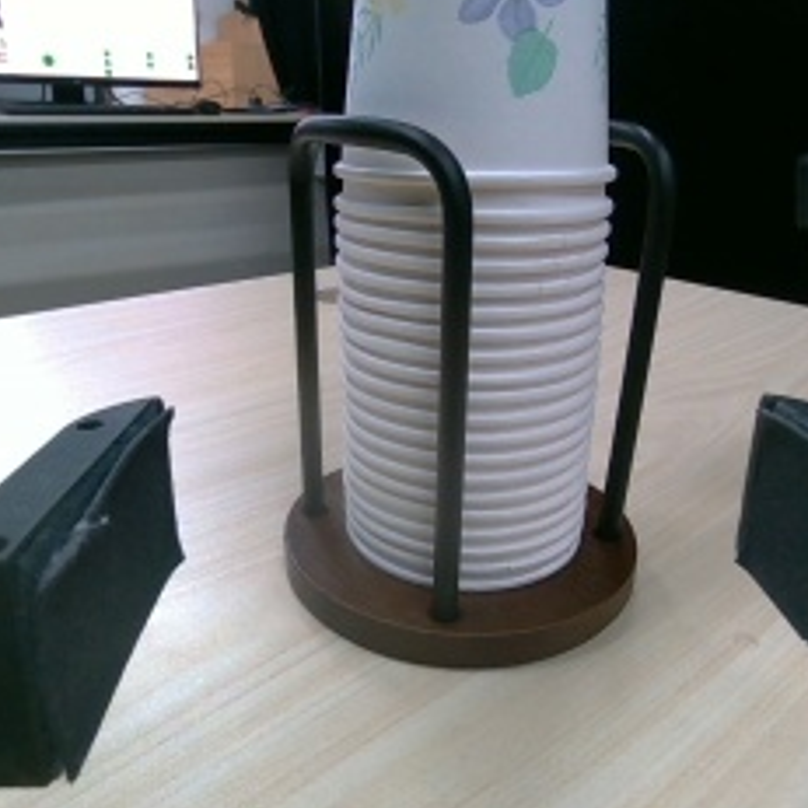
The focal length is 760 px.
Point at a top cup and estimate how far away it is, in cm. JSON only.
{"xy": [480, 43], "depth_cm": 16.1}
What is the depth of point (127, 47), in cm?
172.6
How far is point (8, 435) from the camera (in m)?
0.316
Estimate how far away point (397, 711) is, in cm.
17.9
